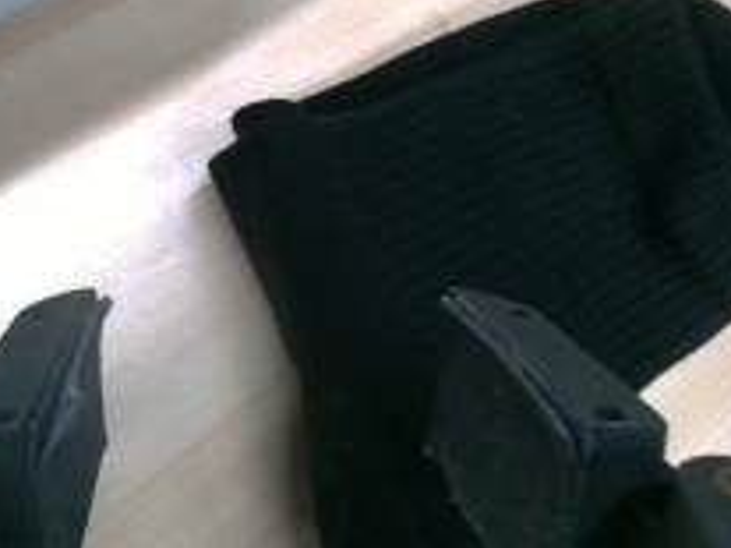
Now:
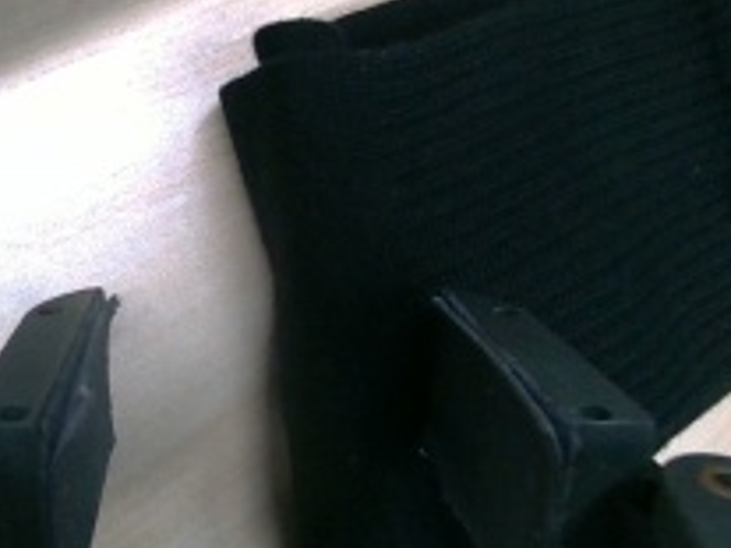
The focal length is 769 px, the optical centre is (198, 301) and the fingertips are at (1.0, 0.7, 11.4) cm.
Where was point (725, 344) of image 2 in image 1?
[638, 345]
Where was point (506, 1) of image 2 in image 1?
[434, 76]
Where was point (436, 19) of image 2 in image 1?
[379, 92]
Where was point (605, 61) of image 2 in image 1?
[520, 117]
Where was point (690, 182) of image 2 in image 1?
[601, 211]
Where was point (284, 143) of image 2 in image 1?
[267, 190]
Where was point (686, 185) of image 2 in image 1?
[599, 214]
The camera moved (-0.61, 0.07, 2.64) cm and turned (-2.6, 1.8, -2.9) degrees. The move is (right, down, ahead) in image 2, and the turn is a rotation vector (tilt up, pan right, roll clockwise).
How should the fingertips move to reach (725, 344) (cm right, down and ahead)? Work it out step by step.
In image 1: (638, 345)
Lens distortion: small
Corrected for the turn = (638, 345) rotated by (2.6, -1.8, 2.9) degrees = (604, 331)
Parallax in x = 604 − 725 = -121 px
Pixels from centre = 604 − 198 = 406 px
Depth = (focal length × move right − pixels from centre × move ahead) / parallax = (769 × (-0.61) − 406 × 2.64) / (-121) = (-469.09 − 1071.84) / (-121) = -1540.93 / (-121) = 12.7 cm
Right of the camera = (x − centre x) × depth / focal length = (725 − 198) × 12.7 / 769 = 8.7 cm
Down from the camera = (y − centre y) × depth / focal length = (344 − 301) × 12.7 / 769 = 0.7 cm
From the fingertips = (right, down, depth) − fingertips = (8.7, 0.7, 12.7) − (1.0, 0.7, 11.4) = (7.7, 0.0, 1.3) cm
Between the fingers? no
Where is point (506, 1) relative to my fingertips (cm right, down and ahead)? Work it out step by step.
In image 1: (434, 76)
Lens distortion: small
Corrected for the turn = (434, 76) rotated by (2.6, -1.8, 2.9) degrees = (423, 52)
Parallax in x = 423 − 506 = -83 px
Pixels from centre = 423 − 198 = 225 px
Depth = (focal length × move right − pixels from centre × move ahead) / parallax = (769 × (-0.61) − 225 × 2.64) / (-83) = (-469.09 − 594) / (-83) = -1063.09 / (-83) = 12.8 cm
Right of the camera = (x − centre x) × depth / focal length = (506 − 198) × 12.8 / 769 = 5.1 cm
Down from the camera = (y − centre y) × depth / focal length = (1 − 301) × 12.8 / 769 = -5.0 cm
From the fingertips = (right, down, depth) − fingertips = (5.1, -5.0, 12.8) − (1.0, 0.7, 11.4) = (4.1, -5.7, 1.4) cm
Between the fingers? no
